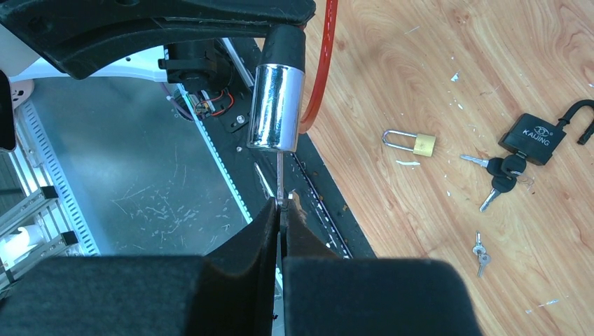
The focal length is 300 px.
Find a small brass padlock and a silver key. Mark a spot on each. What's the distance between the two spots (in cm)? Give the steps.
Small brass padlock: at (426, 140), depth ≈ 42.8 cm
Silver key: at (483, 257), depth ≈ 42.2 cm
Difference in the image plane ≈ 18.4 cm
Depth difference = 42.8 - 42.2 = 0.6 cm
Total distance = √(difference in the image plane² + depth difference²) = √(18.4² + 0.6²) = 18.4 cm
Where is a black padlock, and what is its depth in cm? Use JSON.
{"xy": [533, 138], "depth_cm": 37.9}
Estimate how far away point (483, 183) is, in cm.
42.0
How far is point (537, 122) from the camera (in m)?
0.380
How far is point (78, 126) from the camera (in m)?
0.627
